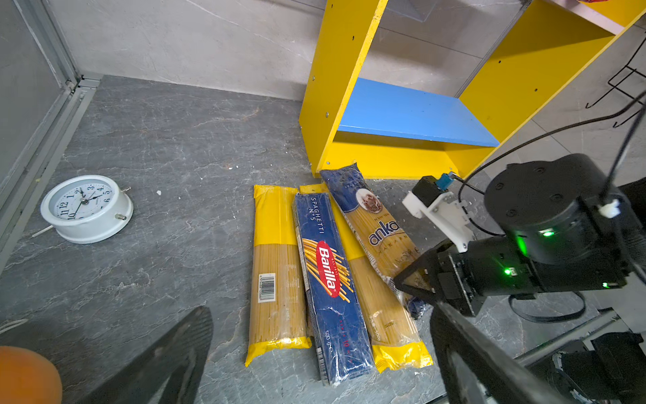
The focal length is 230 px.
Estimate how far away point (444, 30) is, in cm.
69.6
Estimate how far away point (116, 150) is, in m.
0.420
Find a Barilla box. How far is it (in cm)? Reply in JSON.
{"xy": [344, 351], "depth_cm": 29.0}
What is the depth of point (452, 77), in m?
0.839
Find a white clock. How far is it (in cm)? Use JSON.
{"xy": [86, 206], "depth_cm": 31.5}
